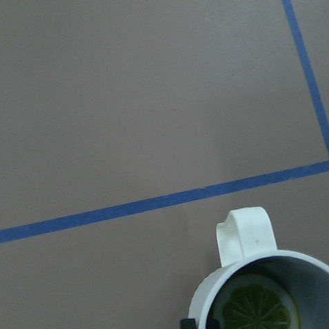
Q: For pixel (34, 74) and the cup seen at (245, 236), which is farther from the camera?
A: Pixel (34, 74), I'd say.
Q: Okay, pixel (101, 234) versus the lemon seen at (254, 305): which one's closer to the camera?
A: The lemon seen at (254, 305) sits closer.
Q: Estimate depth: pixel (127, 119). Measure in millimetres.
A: 287mm, roughly.
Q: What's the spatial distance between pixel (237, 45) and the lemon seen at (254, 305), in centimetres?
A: Approximately 23.7cm.
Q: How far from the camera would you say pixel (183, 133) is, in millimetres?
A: The camera is 290mm from pixel (183, 133).
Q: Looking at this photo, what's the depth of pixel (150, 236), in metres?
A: Its depth is about 0.267m.
